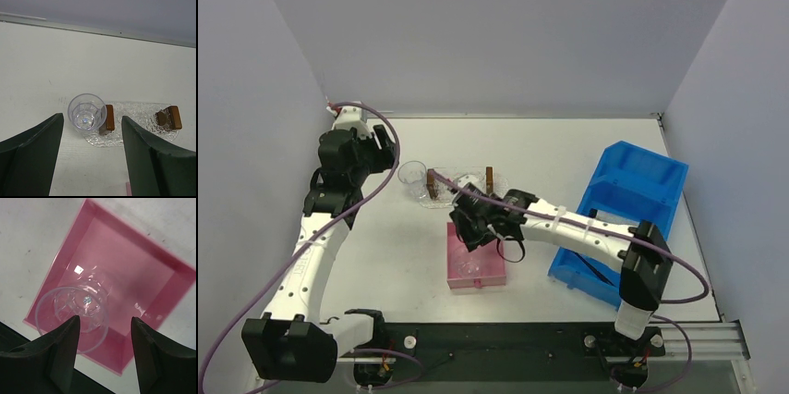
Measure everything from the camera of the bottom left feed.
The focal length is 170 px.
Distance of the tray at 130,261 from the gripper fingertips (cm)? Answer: 12.9 cm.
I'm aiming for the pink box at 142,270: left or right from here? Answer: Right.
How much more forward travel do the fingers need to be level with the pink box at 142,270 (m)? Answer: 0.113 m.
